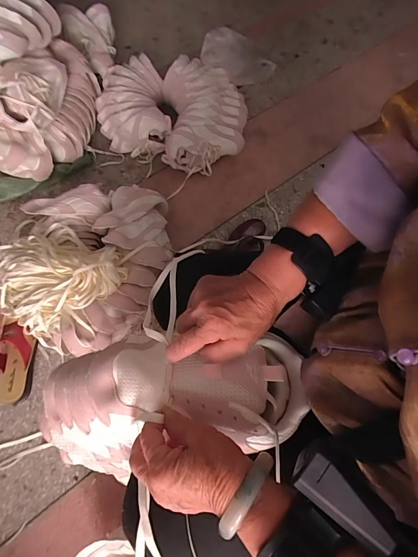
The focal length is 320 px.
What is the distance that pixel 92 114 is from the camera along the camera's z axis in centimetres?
114.3

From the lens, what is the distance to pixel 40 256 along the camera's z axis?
2.469 ft

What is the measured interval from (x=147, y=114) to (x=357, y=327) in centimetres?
95.9

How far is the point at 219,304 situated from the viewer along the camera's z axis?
305 millimetres

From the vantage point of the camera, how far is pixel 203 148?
994mm

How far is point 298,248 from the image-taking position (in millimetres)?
307

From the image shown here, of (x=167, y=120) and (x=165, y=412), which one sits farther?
(x=167, y=120)

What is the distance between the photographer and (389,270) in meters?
0.252

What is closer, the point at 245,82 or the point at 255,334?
the point at 255,334

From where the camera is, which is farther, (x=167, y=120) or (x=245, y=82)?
(x=245, y=82)

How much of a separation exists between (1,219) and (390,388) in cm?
114.7

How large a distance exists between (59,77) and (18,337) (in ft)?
2.570

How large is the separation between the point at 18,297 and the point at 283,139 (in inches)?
37.91

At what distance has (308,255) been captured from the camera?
1.003 ft

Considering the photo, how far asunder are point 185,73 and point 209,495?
131.4 centimetres

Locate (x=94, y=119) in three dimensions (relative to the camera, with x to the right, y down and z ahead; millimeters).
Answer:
(-412, -572, 1158)

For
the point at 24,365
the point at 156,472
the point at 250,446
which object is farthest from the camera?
the point at 24,365

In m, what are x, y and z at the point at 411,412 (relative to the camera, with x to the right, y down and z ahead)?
(0.126, 0.083, 0.200)

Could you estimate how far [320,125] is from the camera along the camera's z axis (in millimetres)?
1318

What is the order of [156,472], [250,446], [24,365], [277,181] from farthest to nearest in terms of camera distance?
[277,181]
[24,365]
[250,446]
[156,472]

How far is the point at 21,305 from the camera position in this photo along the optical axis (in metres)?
0.739

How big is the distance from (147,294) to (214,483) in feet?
1.686

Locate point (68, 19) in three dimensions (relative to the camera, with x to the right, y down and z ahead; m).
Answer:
(-0.559, -1.029, 1.281)
